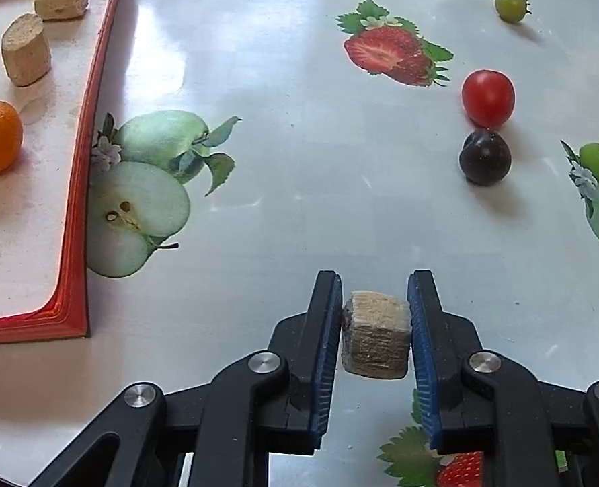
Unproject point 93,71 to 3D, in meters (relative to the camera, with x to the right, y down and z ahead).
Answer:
(-0.106, -0.078, 0.174)

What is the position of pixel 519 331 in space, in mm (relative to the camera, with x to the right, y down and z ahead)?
(93, 42, 160)

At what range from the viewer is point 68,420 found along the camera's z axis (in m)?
0.132

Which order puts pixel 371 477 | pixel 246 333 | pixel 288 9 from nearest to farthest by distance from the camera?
pixel 371 477, pixel 246 333, pixel 288 9

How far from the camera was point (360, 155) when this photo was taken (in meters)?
0.198

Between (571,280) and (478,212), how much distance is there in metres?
0.060

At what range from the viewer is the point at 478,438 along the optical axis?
7.0cm

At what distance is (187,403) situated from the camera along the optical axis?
0.277ft

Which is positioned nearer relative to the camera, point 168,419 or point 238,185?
point 168,419

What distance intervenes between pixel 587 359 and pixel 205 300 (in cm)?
17.1

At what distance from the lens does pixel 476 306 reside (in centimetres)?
16.5

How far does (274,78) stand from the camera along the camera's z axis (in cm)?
21.8

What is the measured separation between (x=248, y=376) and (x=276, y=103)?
16.1cm

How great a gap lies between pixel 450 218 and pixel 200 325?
0.121 meters

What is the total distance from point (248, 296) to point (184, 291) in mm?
26

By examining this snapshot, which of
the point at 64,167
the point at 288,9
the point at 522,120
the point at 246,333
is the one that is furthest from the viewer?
the point at 288,9

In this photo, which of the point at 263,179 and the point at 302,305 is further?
the point at 263,179

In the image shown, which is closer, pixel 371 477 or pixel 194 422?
pixel 194 422

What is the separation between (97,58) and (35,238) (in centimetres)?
9.4

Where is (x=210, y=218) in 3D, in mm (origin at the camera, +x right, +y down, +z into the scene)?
(-39, -10, 177)

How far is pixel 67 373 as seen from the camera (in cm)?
14.1

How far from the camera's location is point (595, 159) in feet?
0.695

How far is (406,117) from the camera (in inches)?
8.36
